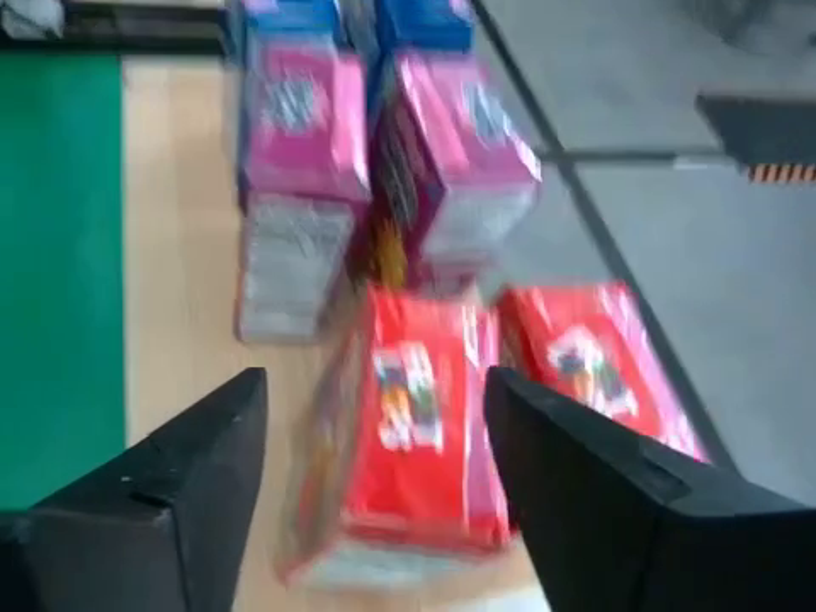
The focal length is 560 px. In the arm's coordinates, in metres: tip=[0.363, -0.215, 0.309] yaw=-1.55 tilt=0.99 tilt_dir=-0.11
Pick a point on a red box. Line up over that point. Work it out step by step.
Red box: at (410, 417)
Where the gripper would land: (346, 467)
Error right in the image ≈ 0.016 m
Error up in the image ≈ 0.013 m
Image right, in the arm's axes = (cos(yaw), sin(yaw)) = (cos(-1.55), sin(-1.55)) = (0.021, -1.000)
Image up, in the arm's axes = (-sin(yaw), cos(yaw)) = (1.000, 0.021)
Move = error right × image right + error up × image up = 0.016 × (0.021, -1.000) + 0.013 × (1.000, 0.021) = (0.013, -0.016) m
Target = tip + move = (0.363, -0.215) + (0.013, -0.016) = (0.376, -0.231) m
Distance to move = √(0.013² + (-0.016)²) = 0.021 m
Lined up to begin with (within 0.02 m)? 0.021 ≥ 0.02, so no
